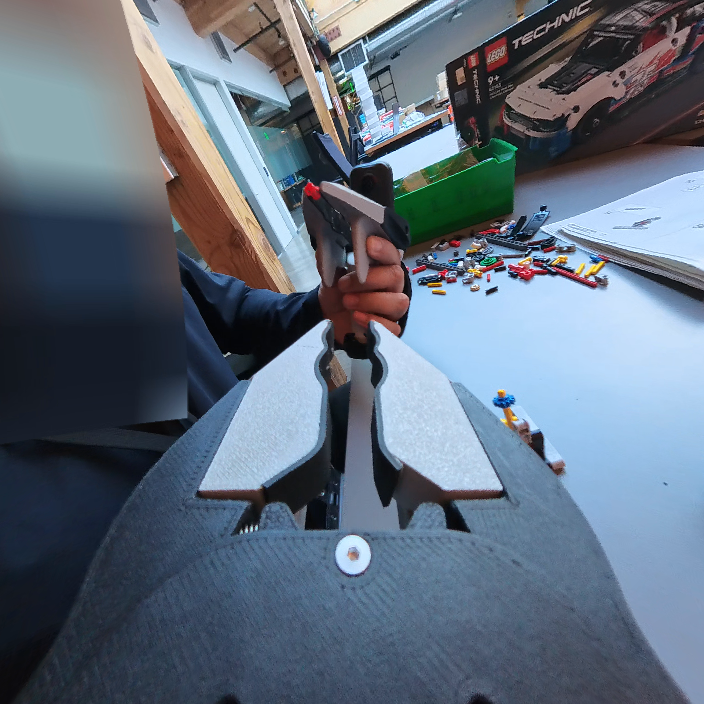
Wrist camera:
2400 mm: is point 205,247 farther than that from the camera? True or false?
False.

What is the depth separation between point 321,259 and point 530,99, the farther of the two? I need it in mm. Number only.
369

Which is the more distant of point 493,203 and point 422,409?
point 493,203

Tell me the distance from the viewpoint to point 24,665. I need it in mm. Number only.
170

Depth reading at point 268,468? I need it in mm. Number only.
68

Quick check: how far is point 268,468 from point 321,259? I need it in mm. Number only.
198

